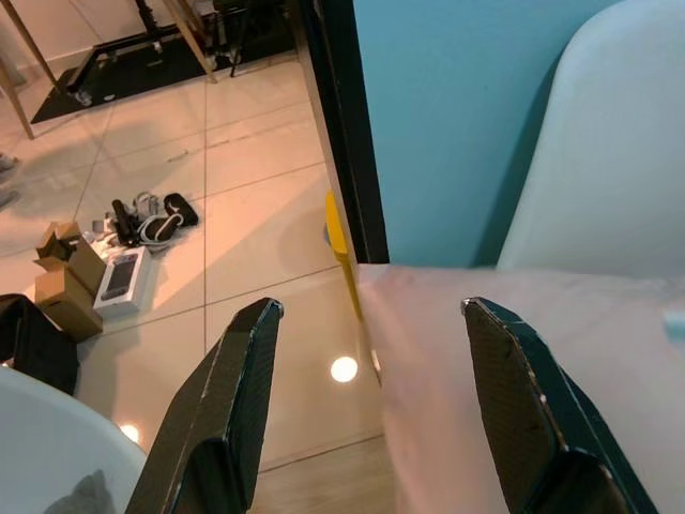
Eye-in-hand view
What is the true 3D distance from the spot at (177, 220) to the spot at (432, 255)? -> Approximately 1136 mm
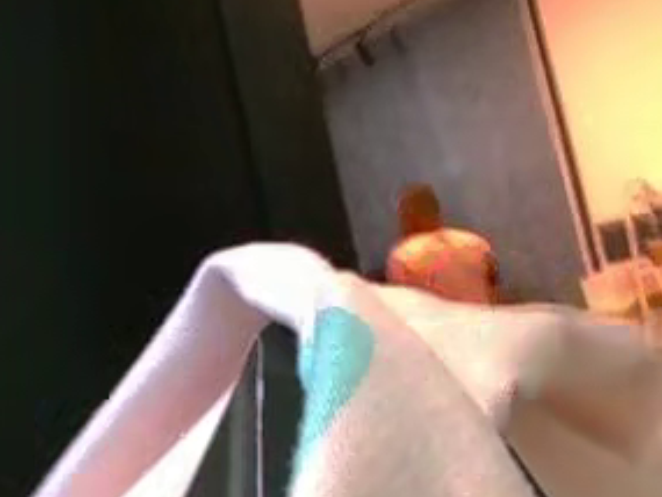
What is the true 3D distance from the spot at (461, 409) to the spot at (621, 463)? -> Approximately 48 mm
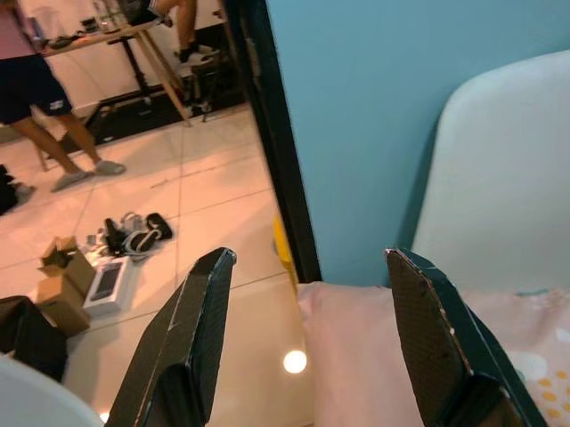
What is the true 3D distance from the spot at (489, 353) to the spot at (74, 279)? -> Approximately 1431 mm
